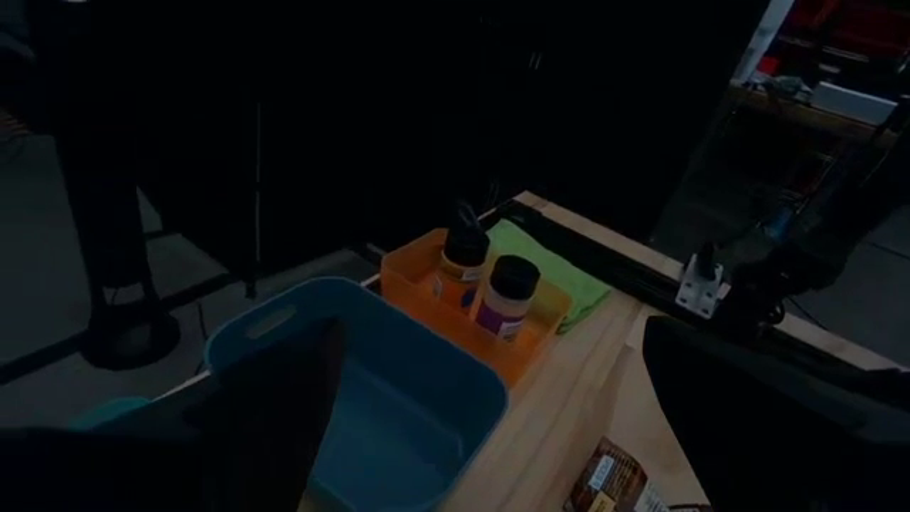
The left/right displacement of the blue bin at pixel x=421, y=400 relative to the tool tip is 1.7 inches left.
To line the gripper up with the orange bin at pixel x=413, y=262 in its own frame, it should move 2.5 inches left and 5.0 inches down.
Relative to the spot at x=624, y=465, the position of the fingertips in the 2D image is higher.
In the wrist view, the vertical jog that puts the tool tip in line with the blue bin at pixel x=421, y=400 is 8.1 inches down.
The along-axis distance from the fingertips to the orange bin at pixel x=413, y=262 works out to 15.8 inches.
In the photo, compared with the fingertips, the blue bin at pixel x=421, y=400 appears lower.
